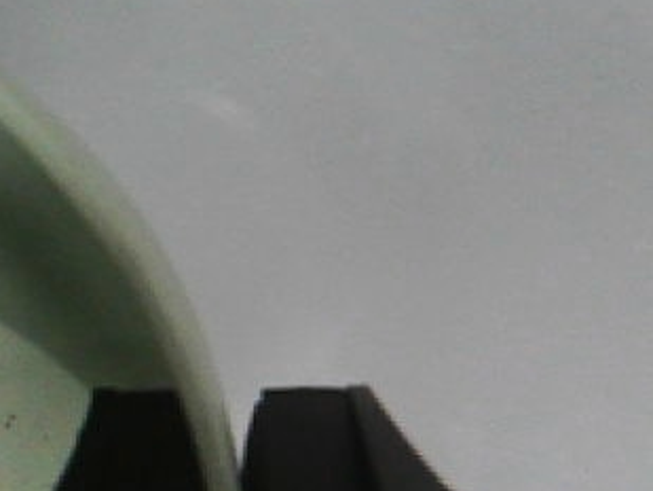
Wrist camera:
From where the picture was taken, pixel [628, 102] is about 179mm away.
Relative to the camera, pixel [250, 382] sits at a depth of 186mm.
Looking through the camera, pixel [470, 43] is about 180mm away.
